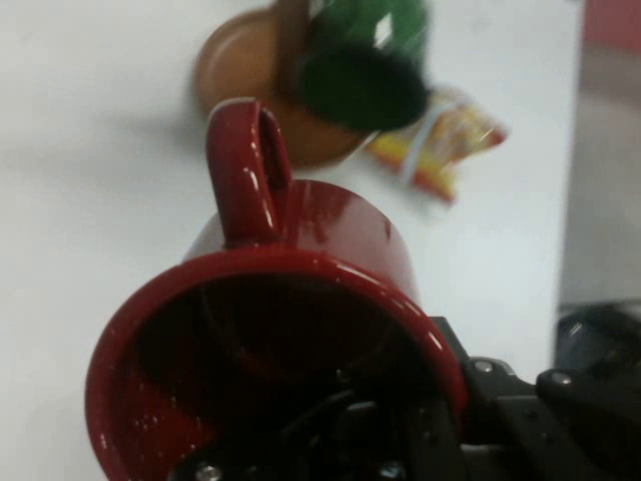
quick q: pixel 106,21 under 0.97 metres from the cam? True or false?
true

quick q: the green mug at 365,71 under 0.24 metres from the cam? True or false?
false

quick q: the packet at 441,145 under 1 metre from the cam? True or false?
true

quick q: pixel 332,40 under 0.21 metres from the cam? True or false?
false

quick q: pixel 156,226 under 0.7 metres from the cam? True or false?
true

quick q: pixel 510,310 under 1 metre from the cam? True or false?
true

